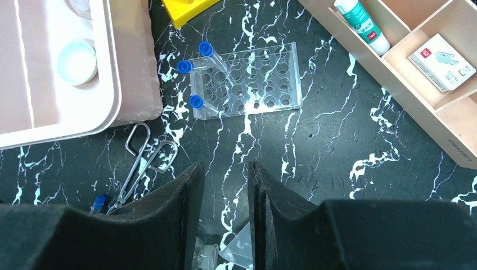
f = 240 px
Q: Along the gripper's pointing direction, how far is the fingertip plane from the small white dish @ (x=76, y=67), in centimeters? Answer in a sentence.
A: Projected onto the approach axis, the distance from the fingertips to the small white dish @ (x=76, y=67) comes to 22.4 centimeters.
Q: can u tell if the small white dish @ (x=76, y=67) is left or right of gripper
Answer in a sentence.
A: To grasp the small white dish @ (x=76, y=67), the jaws have to slide left.
